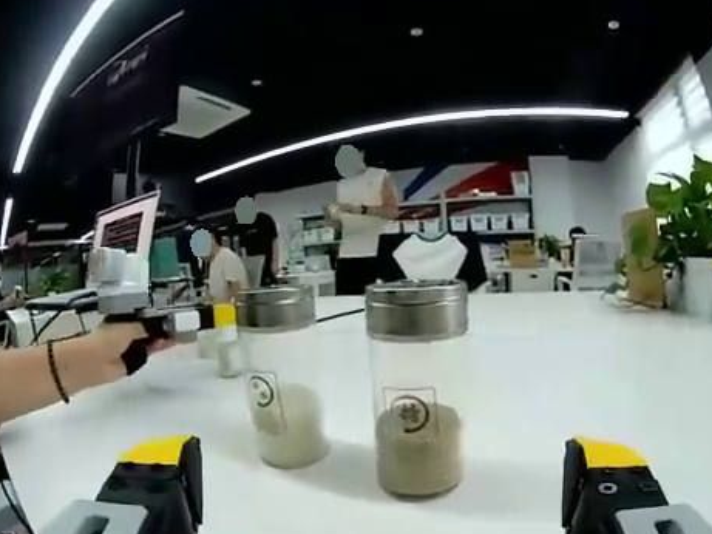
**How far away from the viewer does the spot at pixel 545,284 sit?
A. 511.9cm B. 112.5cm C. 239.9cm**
C

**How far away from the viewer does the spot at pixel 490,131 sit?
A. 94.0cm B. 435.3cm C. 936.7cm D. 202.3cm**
B

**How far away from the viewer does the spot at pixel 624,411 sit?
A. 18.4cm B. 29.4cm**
A

